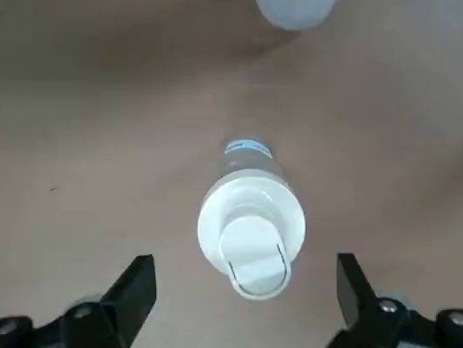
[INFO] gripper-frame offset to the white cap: 0.2 centimetres right, 2.2 centimetres up, 0.7 centimetres back
